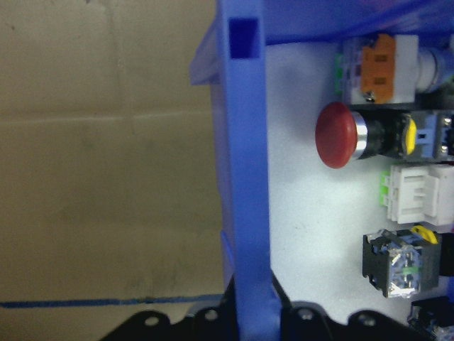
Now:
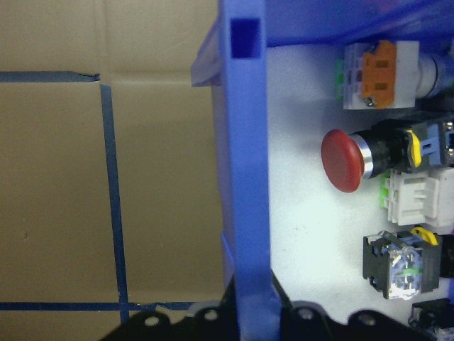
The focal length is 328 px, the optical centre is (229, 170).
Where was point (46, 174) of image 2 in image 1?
out of view
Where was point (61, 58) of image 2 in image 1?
out of view
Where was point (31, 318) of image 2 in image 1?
out of view
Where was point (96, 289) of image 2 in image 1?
out of view
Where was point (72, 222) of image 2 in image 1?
out of view
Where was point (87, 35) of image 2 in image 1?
out of view
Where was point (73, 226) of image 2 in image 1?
out of view
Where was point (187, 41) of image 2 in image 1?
out of view
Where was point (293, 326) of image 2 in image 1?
on the gripper
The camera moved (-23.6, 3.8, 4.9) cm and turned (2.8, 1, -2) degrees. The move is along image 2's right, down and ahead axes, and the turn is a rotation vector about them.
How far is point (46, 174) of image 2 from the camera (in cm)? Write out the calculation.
Match in image 1: out of view, so can't triangulate
Estimated depth ~ 32.4 cm
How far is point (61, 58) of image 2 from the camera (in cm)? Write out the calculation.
Match in image 1: out of view, so can't triangulate
Estimated depth ~ 30.4 cm
